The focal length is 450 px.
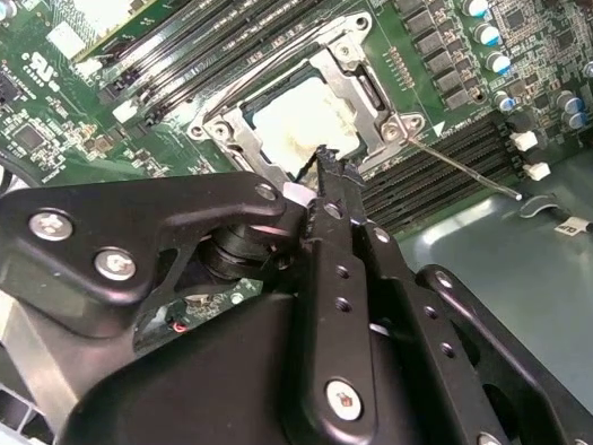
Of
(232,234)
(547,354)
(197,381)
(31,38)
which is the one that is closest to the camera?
(197,381)

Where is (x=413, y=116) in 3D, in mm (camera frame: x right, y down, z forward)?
(58, -52, 218)

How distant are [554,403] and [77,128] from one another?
0.737ft

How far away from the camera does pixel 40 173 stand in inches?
9.32

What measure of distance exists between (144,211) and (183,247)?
13 mm

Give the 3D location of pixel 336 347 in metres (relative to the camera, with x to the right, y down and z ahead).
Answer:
(0.006, 0.020, 0.073)

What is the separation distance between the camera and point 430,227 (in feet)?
0.843

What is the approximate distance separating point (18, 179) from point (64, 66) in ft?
0.287

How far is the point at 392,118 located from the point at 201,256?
13.9 centimetres

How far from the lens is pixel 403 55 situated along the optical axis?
0.202 m

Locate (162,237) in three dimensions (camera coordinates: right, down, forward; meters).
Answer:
(-0.025, 0.003, 0.084)

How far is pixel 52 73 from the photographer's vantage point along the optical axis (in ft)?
0.676

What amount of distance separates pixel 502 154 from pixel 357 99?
82 mm

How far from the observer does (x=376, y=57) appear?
20.3 cm

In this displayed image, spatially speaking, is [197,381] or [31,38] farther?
[31,38]

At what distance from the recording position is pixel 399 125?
21.9cm

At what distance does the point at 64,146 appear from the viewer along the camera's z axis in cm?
22.8

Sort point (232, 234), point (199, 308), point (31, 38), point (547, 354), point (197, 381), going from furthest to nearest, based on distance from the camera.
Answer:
point (199, 308) > point (31, 38) > point (547, 354) > point (232, 234) > point (197, 381)

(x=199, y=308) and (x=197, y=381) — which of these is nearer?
(x=197, y=381)

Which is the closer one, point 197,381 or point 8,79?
point 197,381

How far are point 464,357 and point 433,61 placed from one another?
6.02 inches

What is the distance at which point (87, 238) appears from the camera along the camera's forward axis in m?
0.072

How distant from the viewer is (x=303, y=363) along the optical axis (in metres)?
0.068
